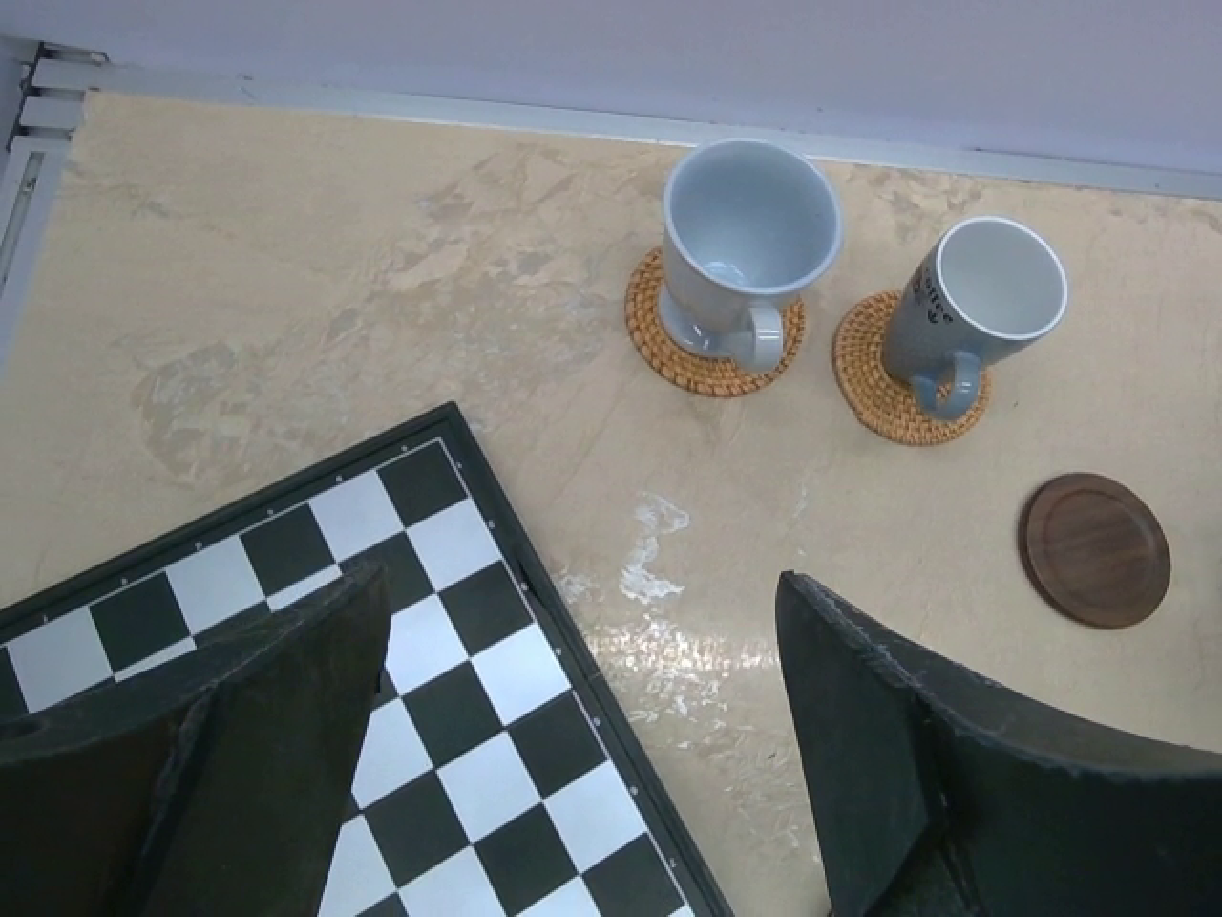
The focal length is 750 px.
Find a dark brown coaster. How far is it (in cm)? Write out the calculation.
Pixel: (1093, 543)
Edge pixels: (1095, 474), (1095, 625)
Apparent span = 625 - 474 = 151 px
Real span ~ 8.8 cm
Distance from the camera = focal length * real span / apparent span = 750 * 8.8 / 151 = 43.7 cm
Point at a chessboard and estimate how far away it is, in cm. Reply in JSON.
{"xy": [506, 793], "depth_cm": 33.6}
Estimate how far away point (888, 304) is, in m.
0.46
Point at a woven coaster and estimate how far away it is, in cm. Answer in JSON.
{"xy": [718, 377], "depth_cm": 42.8}
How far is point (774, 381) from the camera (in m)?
0.44
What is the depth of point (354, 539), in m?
0.36
